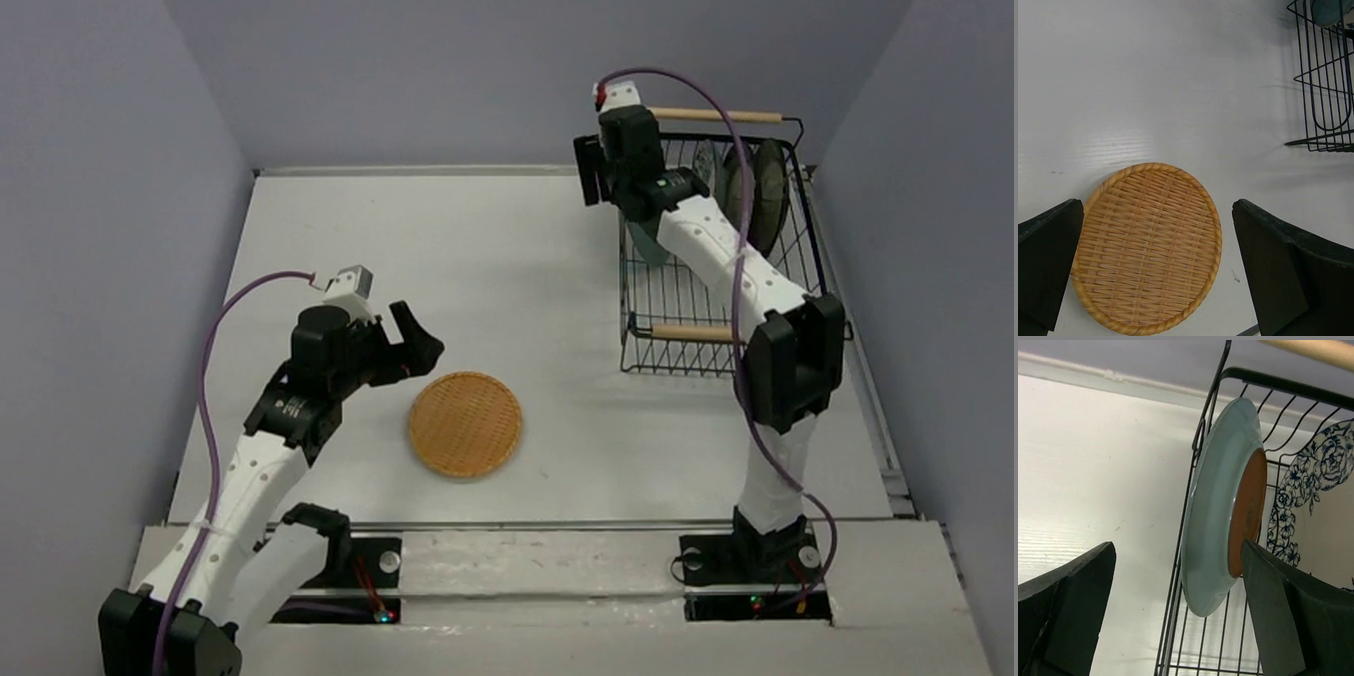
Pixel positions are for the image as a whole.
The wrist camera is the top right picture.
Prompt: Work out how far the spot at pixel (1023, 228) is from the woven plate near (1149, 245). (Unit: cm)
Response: around 20.2 cm

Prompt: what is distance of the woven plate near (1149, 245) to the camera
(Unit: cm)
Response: around 28.7 cm

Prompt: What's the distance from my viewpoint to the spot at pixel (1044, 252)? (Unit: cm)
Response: around 10.0 cm

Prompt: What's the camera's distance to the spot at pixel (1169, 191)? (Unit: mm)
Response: around 302 mm

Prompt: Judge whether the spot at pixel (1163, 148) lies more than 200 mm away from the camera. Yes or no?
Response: yes

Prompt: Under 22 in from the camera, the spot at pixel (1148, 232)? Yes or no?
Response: yes

